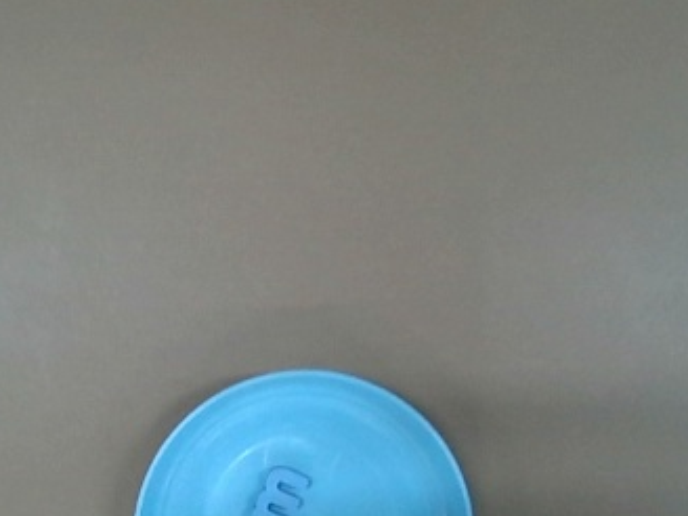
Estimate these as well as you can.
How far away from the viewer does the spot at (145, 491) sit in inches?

It's 17.5 inches away.

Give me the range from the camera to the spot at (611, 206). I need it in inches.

About 20.9 inches from the camera.

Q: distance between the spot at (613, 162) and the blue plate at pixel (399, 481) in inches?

roughly 9.4 inches

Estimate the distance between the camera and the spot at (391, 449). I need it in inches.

It's about 19.2 inches away.

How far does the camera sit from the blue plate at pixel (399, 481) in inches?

About 19.2 inches.

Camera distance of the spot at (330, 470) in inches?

19.0 inches, roughly.

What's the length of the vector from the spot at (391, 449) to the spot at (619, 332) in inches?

roughly 6.4 inches

